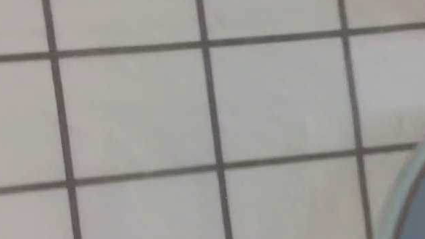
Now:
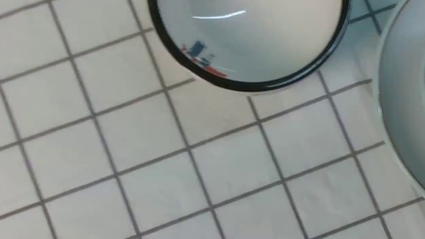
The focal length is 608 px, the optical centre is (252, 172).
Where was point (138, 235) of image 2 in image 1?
[219, 166]
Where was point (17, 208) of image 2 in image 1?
[0, 54]
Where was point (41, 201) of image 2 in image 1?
[51, 53]
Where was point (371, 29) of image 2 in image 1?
out of view
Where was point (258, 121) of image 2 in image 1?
out of view
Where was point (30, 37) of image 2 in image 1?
out of view
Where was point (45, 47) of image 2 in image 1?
out of view
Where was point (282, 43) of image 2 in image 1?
out of view
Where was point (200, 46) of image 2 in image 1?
out of view
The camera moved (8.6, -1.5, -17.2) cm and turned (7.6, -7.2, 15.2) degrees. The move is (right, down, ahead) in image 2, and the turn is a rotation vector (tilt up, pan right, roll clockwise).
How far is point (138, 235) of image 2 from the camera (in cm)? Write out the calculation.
In image 1: (219, 166)
Lens distortion: small
Without the rotation = (219, 166) rotated by (-7.6, 7.2, -15.2) degrees = (305, 245)
Parallax in x = 305 - 138 = 167 px
Pixels from centre = 305 - 252 = 53 px
Depth = (focal length × move right - pixels from centre × move ahead) / parallax = (608 × 8.6 - 53 × (-17.2)) / 167 = (5228.8 - (-911.6)) / 167 = 6140.4 / 167 = 36.8 cm
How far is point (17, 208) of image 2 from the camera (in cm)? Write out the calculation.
In image 1: (0, 54)
Lens distortion: small
Without the rotation = (0, 54) rotated by (-7.6, 7.2, -15.2) degrees = (76, 195)
Parallax in x = 76 - 17 = 59 px
Pixels from centre = 76 - 252 = -176 px
Depth = (focal length × move right - pixels from centre × move ahead) / parallax = (608 × 8.6 - (-176) × (-17.2)) / 59 = (5228.8 - 3027.2) / 59 = 2201.6 / 59 = 37.3 cm
